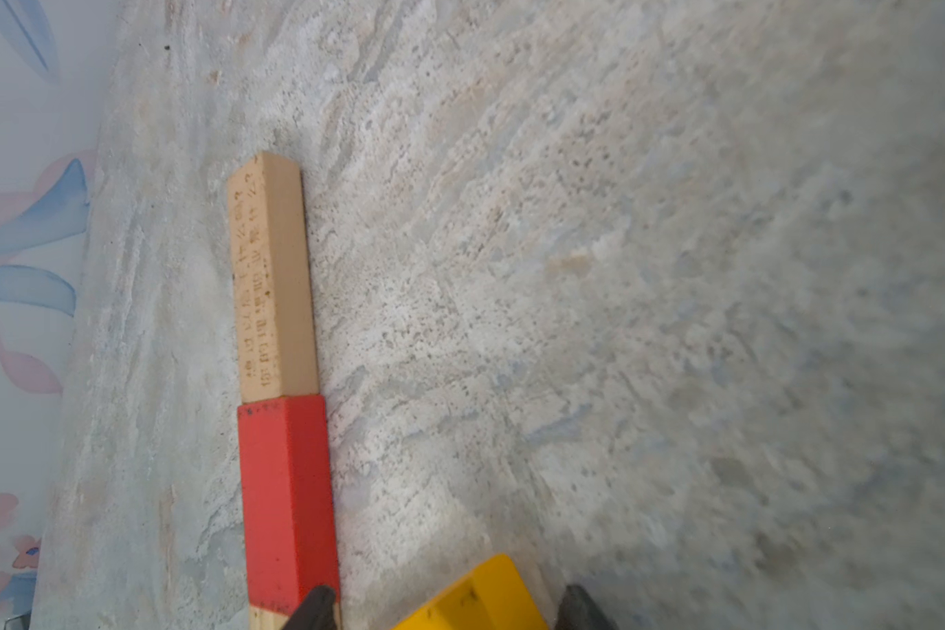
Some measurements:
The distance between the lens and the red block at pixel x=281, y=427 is 13.8 cm.
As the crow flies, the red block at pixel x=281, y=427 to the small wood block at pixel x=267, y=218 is 6.1 cm.
